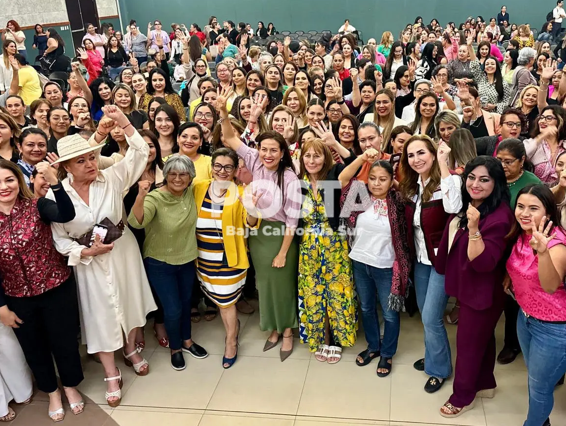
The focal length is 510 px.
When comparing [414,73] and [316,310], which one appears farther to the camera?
[414,73]

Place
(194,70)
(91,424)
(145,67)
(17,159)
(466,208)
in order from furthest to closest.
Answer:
(145,67), (194,70), (17,159), (91,424), (466,208)

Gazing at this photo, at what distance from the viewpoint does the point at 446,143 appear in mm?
3809

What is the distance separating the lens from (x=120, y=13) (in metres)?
20.6

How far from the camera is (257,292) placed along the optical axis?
468 centimetres

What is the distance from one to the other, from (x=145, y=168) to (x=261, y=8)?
18.6 m

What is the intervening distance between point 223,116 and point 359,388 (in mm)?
2244

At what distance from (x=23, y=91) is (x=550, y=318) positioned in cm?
658

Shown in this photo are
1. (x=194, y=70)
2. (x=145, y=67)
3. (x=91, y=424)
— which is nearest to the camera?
(x=91, y=424)

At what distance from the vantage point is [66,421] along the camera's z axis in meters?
3.38

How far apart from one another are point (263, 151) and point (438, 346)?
1722mm

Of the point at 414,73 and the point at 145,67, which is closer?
the point at 414,73

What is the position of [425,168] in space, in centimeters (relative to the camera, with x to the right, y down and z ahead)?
(85, -26, 300)

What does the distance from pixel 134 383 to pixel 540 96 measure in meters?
4.21

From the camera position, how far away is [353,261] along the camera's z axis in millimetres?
3461

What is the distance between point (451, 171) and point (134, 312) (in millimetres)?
2331

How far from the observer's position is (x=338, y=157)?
367 centimetres

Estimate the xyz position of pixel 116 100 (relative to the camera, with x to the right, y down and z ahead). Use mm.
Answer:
(-1703, -1147, 5206)

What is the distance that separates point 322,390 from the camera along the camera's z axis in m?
3.47

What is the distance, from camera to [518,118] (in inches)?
155

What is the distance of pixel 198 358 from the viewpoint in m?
3.91

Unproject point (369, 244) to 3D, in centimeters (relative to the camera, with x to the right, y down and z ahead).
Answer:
(56, 21, 328)

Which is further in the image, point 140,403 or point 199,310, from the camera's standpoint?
point 199,310
